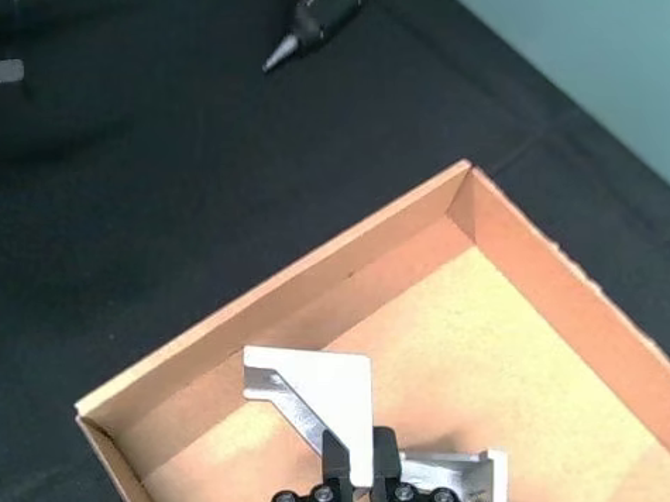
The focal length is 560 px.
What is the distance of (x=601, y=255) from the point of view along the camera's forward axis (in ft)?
1.00

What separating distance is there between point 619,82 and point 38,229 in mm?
334

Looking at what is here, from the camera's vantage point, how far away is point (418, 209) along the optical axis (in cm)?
26.7

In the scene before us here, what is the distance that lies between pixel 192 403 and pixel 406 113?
0.671ft

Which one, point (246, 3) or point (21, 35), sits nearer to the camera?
point (21, 35)

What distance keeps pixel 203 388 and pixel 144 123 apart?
15.2 centimetres

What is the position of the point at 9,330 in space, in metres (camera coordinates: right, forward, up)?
(-0.144, 0.239, -0.035)

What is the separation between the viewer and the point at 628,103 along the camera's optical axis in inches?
13.28

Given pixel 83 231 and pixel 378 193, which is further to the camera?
pixel 378 193

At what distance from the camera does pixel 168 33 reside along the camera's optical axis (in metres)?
0.34

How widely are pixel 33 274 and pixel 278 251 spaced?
0.378ft

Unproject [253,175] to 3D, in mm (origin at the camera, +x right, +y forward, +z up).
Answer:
(-44, 296, 40)

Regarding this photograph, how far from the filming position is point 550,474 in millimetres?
243

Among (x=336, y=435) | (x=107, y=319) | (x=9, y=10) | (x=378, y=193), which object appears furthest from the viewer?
(x=9, y=10)

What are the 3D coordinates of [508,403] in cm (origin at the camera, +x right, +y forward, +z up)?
(7.9, 25.6, -7.0)

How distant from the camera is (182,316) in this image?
0.26 metres

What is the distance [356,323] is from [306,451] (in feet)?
0.20

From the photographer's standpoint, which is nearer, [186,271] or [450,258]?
[186,271]

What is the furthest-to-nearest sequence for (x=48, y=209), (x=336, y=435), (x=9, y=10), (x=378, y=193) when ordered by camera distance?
(x=9, y=10) > (x=378, y=193) > (x=48, y=209) > (x=336, y=435)

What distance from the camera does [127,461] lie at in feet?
0.72

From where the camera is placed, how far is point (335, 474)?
0.14m

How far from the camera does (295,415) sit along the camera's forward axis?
0.17 metres

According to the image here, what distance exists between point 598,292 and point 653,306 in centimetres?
7.2
